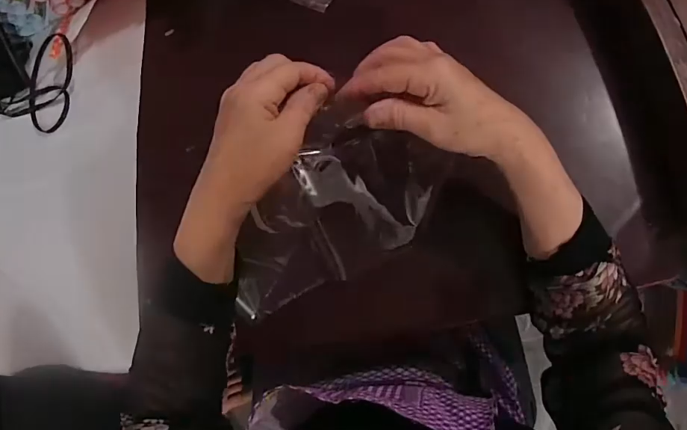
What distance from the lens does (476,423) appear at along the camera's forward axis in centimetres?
29.6

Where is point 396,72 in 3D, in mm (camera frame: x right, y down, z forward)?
(39, -99, 309)

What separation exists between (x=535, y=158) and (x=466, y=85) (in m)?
0.071

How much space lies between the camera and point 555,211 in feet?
1.020

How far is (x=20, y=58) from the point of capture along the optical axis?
56.6cm

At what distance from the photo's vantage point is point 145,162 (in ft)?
1.661

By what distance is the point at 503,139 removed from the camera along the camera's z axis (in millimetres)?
298

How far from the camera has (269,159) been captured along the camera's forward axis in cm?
30.0

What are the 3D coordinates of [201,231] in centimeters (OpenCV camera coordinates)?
(-9.6, 1.1, 29.9)

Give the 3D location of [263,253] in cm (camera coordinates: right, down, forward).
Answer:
(-7.6, 3.6, 43.0)

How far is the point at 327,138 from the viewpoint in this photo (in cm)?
42.1

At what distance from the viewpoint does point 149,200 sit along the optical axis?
0.497m

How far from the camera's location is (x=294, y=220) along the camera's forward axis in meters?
0.427
